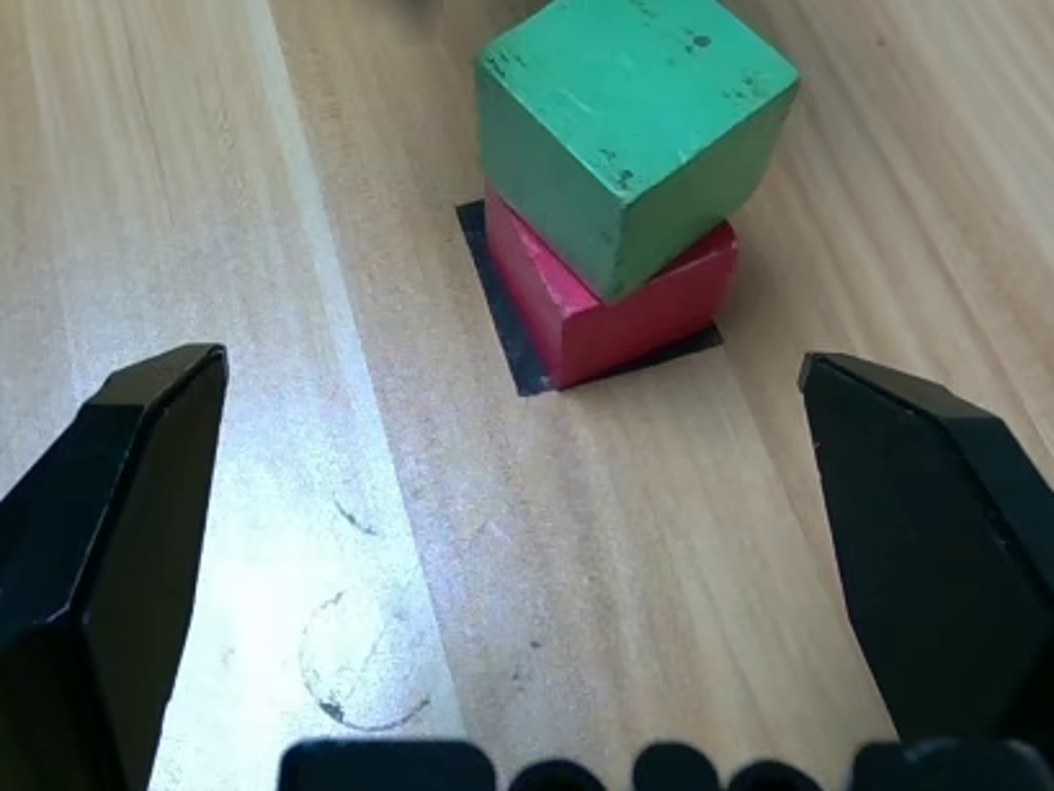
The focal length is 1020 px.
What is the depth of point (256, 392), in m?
0.239
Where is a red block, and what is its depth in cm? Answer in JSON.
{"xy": [583, 336], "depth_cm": 21.2}
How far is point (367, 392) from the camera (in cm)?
23.7
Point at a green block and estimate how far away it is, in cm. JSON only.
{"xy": [635, 104], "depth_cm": 17.2}
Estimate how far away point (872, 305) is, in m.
0.238
